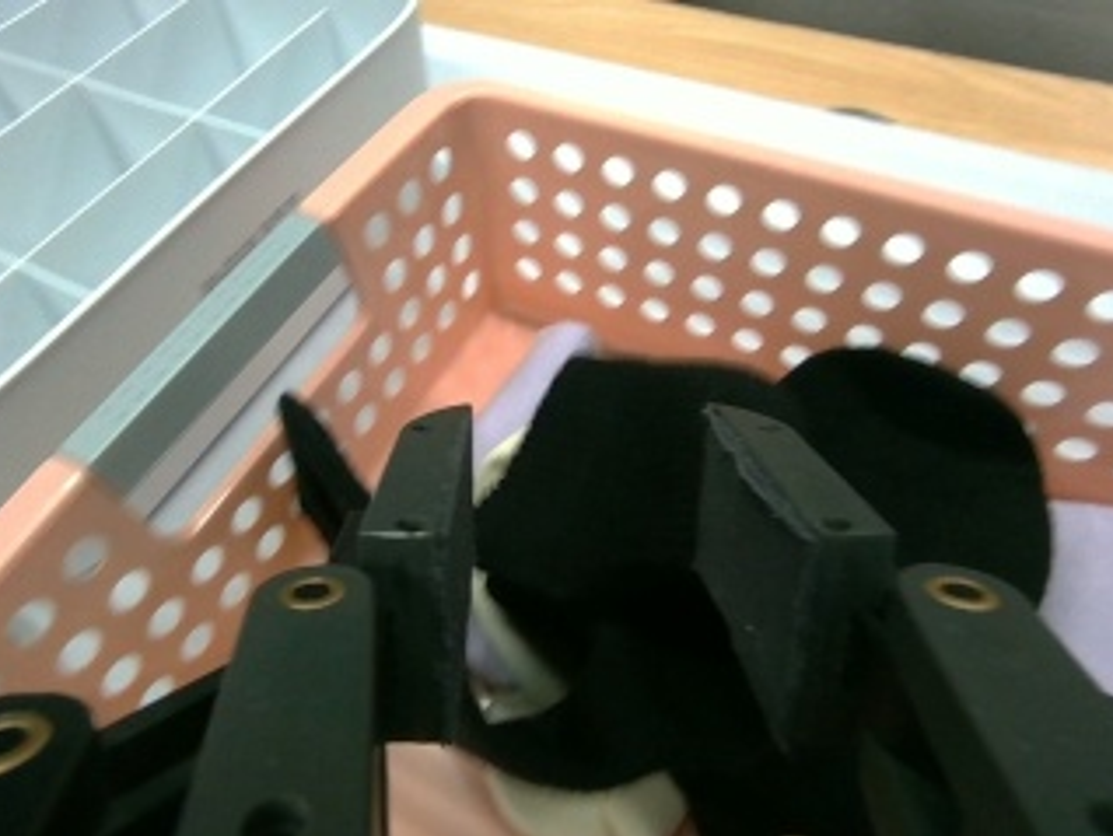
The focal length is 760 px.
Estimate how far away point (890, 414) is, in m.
0.202
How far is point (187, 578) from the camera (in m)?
0.179
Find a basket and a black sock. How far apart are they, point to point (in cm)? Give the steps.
Basket: pixel (838, 211), depth ≈ 18.3 cm
Black sock: pixel (908, 435), depth ≈ 20.2 cm
Offset in the image plane ≈ 6.1 cm
Depth offset = 20.2 − 18.3 = 1.9 cm
Distance = √(offset in the image plane² + depth offset²) = √(6.1² + 1.9²) = 6.4 cm
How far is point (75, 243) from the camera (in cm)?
23.7
